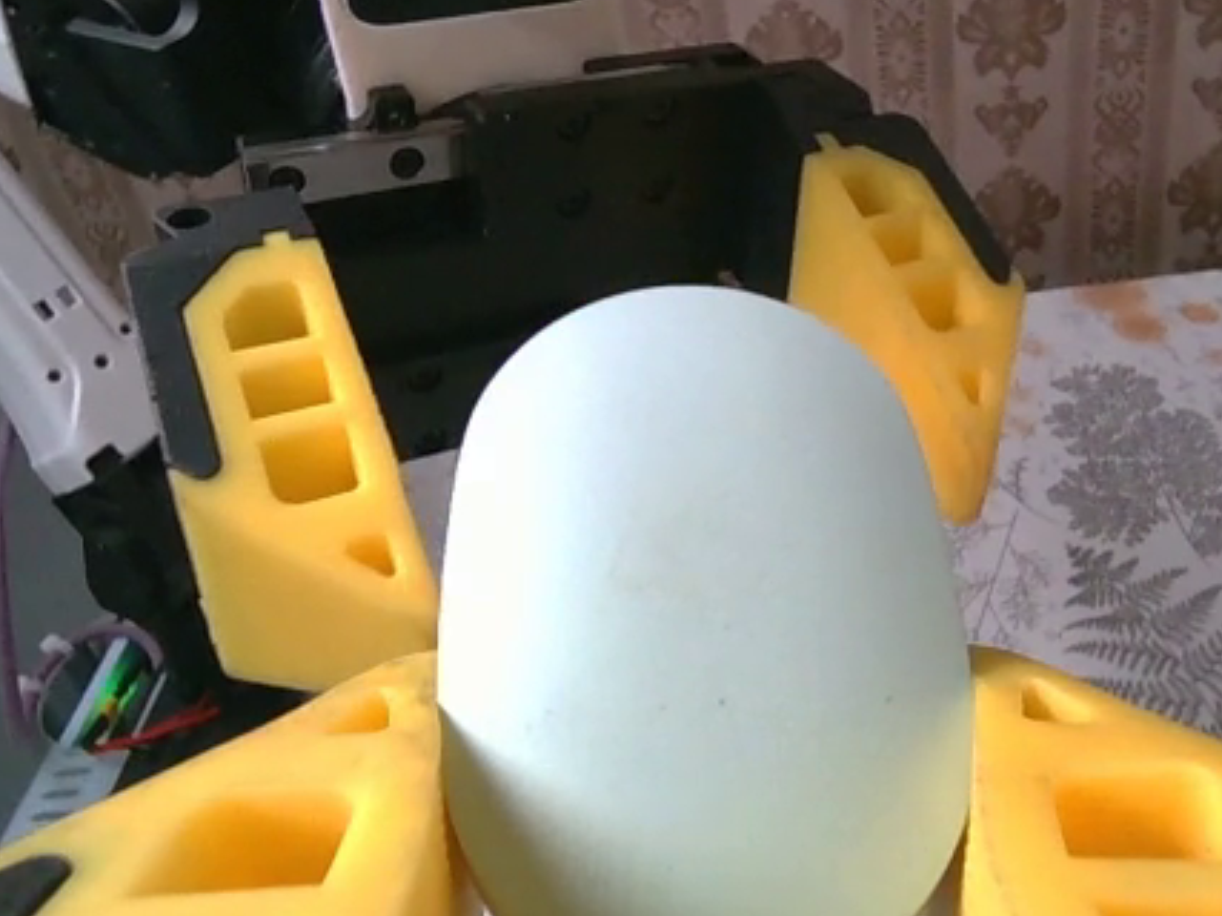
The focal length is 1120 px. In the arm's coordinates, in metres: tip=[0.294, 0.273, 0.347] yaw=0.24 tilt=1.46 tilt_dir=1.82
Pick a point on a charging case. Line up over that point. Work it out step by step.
Charging case: pixel (708, 642)
Where the gripper would land: (700, 722)
Offset right in the image ≈ 0.002 m
Offset up in the image ≈ -0.006 m (as if seen from straight overhead; perspective puts the point's pixel above the landing spot)
Image right, in the arm's axes = (cos(yaw), sin(yaw)) = (cos(0.24), sin(0.24)) = (0.971, 0.238)
Image up, in the arm's axes = (-sin(yaw), cos(yaw)) = (-0.238, 0.971)
Move = offset right * image right + offset up * image up = 0.002 * (0.971, 0.238) + (-0.006) * (-0.238, 0.971) = (0.003, -0.005) m
Goal = tip + move = (0.294, 0.273) + (0.003, -0.005) = (0.297, 0.268) m
Distance to move = sqrt(0.003^2 + (-0.005)^2) = 0.006 m
Lined up already (within 0.02 m)? 0.006 < 0.02, so yes
